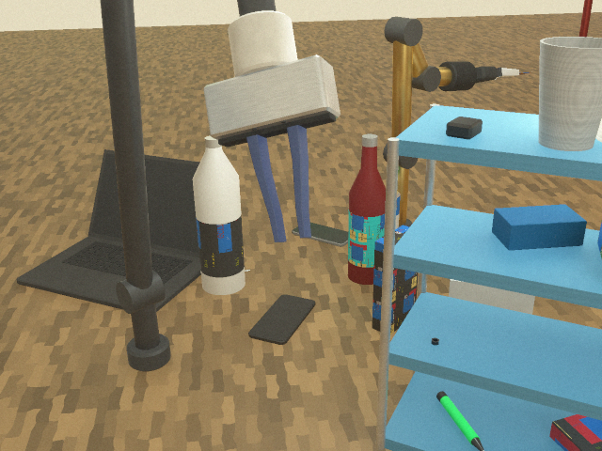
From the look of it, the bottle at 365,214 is 49.3 inches from the camera.
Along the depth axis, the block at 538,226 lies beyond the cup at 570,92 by 5.0 inches.
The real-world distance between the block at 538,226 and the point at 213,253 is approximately 26.0 inches.
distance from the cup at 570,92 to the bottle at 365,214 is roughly 25.2 inches
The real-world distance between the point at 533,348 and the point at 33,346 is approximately 32.6 inches.
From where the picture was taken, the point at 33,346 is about 44.8 inches away.
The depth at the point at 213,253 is 49.2 inches.
